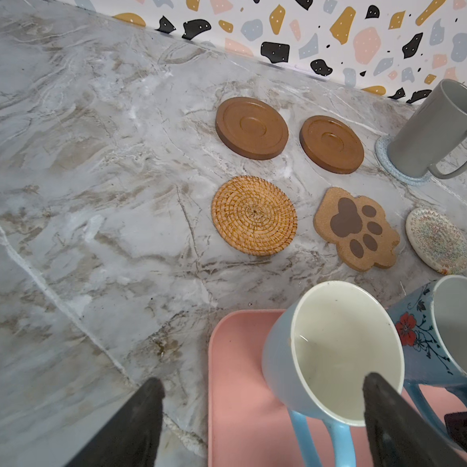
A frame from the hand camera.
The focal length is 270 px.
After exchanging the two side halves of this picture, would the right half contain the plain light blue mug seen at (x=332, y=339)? no
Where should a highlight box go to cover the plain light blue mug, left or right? right
